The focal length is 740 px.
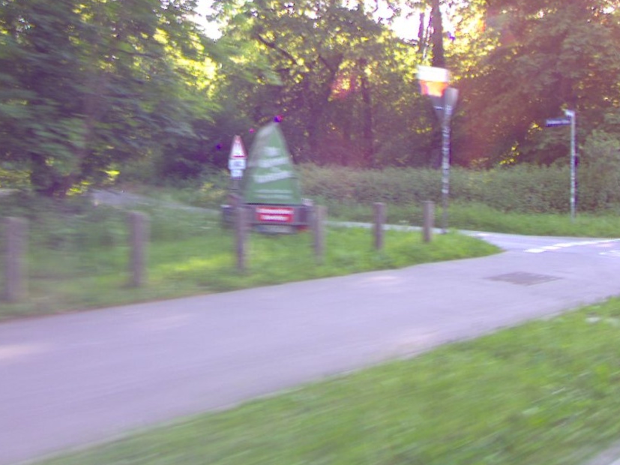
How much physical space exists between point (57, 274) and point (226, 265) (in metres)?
2.18

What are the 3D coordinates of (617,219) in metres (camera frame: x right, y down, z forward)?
(7.52, -0.40, 20.95)

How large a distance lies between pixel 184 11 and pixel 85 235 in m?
4.31

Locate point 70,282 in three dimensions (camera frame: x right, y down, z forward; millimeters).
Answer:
(-2490, 518, 7512)

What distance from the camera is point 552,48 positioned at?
93.5 ft

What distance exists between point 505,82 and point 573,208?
1331 cm

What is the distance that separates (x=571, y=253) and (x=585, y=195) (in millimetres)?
9469

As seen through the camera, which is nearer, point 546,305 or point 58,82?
point 546,305

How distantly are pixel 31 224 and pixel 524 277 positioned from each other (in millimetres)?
6952

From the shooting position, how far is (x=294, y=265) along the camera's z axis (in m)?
10.3

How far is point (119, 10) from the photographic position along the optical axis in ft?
42.8

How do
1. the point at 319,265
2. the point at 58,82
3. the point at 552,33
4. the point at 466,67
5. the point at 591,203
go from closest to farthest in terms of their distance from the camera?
the point at 319,265 < the point at 58,82 < the point at 591,203 < the point at 552,33 < the point at 466,67

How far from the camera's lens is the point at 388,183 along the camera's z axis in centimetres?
2428

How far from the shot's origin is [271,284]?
9117 millimetres

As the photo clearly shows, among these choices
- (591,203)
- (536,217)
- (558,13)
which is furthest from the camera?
(558,13)

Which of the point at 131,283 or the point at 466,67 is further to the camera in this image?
the point at 466,67

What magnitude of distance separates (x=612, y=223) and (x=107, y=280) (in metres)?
15.3

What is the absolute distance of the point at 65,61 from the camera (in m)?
16.9

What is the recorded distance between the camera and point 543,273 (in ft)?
38.4

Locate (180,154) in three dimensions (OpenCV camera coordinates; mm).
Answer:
(-5437, -3146, 30932)

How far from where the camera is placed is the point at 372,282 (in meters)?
9.76

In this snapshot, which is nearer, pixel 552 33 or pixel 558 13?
pixel 558 13

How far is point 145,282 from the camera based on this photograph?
26.7 ft
